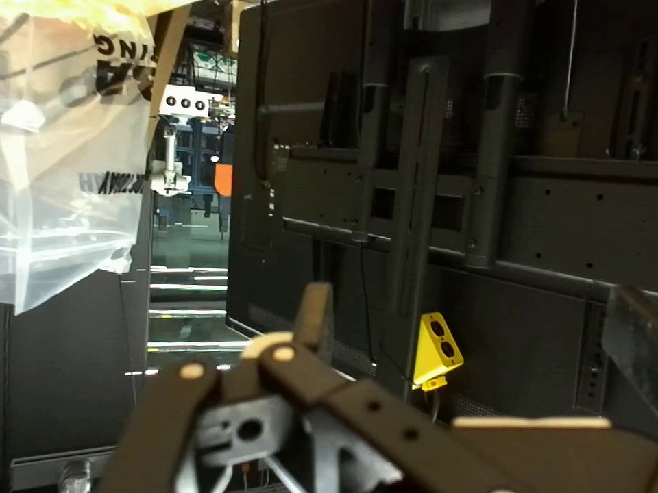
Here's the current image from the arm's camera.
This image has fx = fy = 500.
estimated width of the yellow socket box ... 0.08 m
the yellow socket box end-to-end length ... 0.12 m
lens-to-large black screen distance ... 0.71 m
